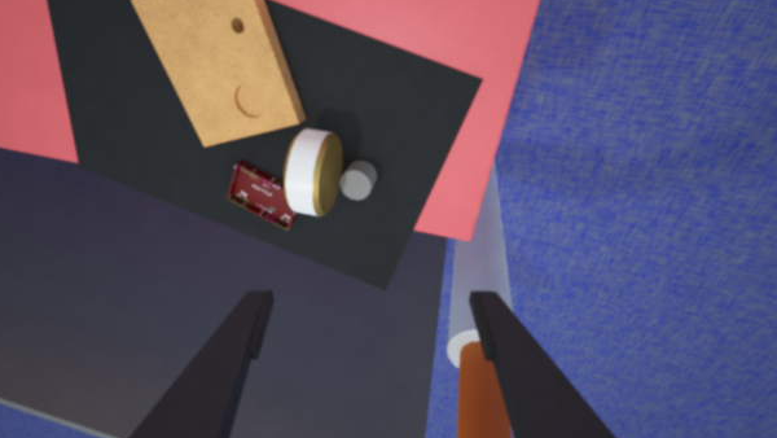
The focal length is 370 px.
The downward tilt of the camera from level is 58°.
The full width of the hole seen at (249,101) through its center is 3.4 cm.
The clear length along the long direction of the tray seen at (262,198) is 8.2 cm.
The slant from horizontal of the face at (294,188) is 2°.
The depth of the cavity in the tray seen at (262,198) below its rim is 1.1 cm.
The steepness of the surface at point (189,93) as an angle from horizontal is 0°.
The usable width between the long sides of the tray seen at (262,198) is 5.1 cm.
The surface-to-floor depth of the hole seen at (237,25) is 1.4 cm.
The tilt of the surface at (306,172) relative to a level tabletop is 25°.
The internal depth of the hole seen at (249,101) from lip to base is 0.5 cm.
